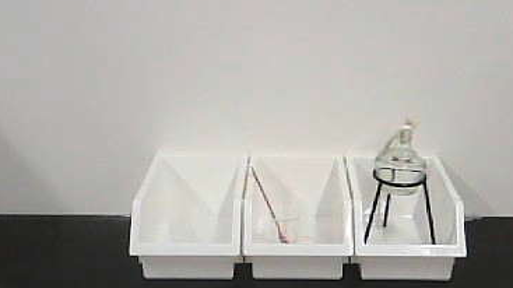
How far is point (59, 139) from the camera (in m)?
1.13
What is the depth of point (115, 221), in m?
1.18
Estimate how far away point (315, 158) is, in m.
1.14
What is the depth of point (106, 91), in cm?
109.5
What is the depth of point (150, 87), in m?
1.09
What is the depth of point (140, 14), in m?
1.05
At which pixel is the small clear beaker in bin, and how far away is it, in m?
(274, 227), 1.114 m
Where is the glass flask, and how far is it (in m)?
(401, 165), 1.018 m
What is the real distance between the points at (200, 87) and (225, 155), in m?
0.12
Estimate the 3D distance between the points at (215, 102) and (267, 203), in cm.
18.5
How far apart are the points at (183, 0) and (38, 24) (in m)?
0.23
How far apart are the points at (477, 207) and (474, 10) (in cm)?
32.7
